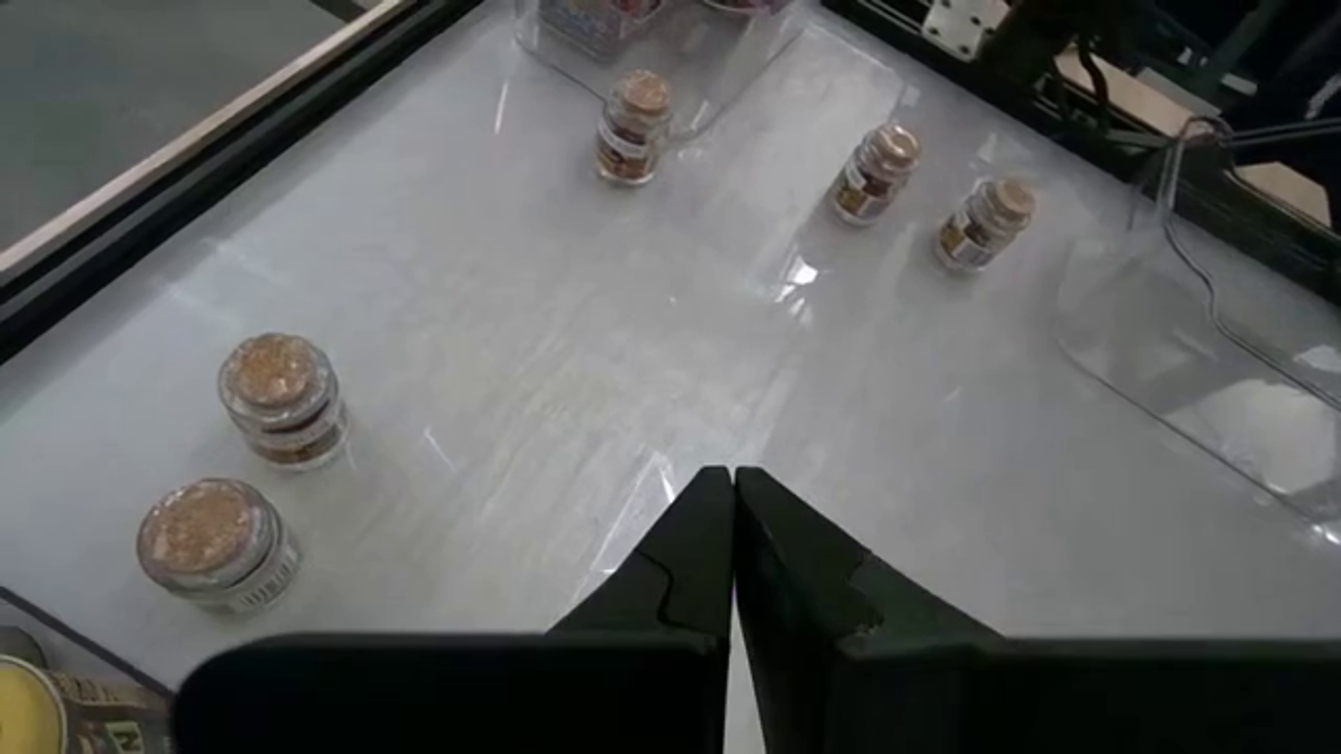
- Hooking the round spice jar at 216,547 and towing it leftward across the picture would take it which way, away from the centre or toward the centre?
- Away from the centre
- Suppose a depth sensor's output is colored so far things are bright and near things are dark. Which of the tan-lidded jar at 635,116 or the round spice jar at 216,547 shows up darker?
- The round spice jar
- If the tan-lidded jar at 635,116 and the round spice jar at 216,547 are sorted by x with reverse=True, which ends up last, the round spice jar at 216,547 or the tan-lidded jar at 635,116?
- The round spice jar
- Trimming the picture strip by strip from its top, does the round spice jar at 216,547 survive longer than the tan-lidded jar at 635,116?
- Yes
